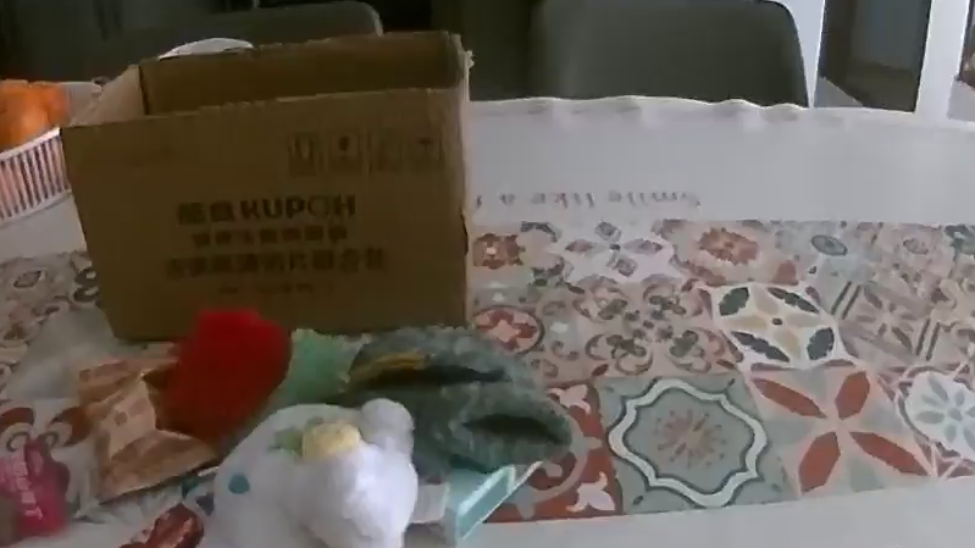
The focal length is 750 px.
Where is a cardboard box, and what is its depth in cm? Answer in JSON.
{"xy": [297, 182], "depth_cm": 40.6}
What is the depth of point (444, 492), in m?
0.32
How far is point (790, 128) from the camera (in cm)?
71.9
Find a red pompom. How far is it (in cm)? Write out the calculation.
Location: (236, 353)
Edges: (190, 434), (259, 313)
Apparent span = √((259 - 190)² + (434 - 313)²) = 139 px
Real span ≈ 7.1 cm
Distance = focal length · real span / apparent span = 750 · 7.1 / 139 = 38.3 cm
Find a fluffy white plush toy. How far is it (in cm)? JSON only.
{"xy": [323, 480], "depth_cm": 28.9}
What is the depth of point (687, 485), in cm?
35.1
